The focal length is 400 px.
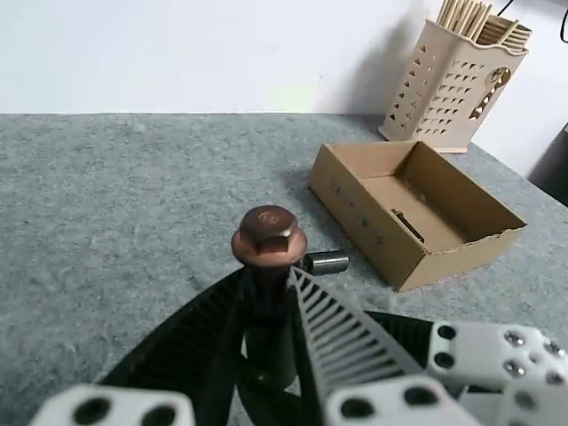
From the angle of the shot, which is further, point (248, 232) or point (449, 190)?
point (449, 190)

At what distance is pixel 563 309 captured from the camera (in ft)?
1.237

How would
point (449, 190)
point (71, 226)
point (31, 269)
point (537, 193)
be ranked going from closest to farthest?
point (31, 269) < point (71, 226) < point (449, 190) < point (537, 193)

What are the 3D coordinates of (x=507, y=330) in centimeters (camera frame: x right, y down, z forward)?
(6.4, 3.4, 11.5)

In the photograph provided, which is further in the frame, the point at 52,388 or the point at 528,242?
the point at 528,242

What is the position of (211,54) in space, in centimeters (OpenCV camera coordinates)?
(-8.1, -17.6, 44.8)

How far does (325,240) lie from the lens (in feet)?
1.186

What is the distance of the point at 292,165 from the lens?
45.0 centimetres

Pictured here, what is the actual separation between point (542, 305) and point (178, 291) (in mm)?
329

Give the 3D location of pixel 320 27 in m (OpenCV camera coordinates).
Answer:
(0.045, -0.229, 0.497)

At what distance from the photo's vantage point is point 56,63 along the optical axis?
375 millimetres

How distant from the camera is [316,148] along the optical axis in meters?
0.501

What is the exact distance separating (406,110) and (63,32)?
0.424m

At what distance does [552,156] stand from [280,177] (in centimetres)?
100.6

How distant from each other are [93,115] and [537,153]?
1.048 meters

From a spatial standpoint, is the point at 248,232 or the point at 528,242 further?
the point at 528,242

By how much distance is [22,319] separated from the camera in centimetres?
23.0

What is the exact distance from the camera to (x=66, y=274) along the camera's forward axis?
0.858ft

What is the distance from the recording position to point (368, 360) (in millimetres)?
85

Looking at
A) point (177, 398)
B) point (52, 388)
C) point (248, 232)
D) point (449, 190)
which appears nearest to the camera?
point (177, 398)

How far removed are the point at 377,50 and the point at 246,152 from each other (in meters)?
0.268

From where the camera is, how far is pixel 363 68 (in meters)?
0.576

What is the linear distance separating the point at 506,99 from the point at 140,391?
888mm
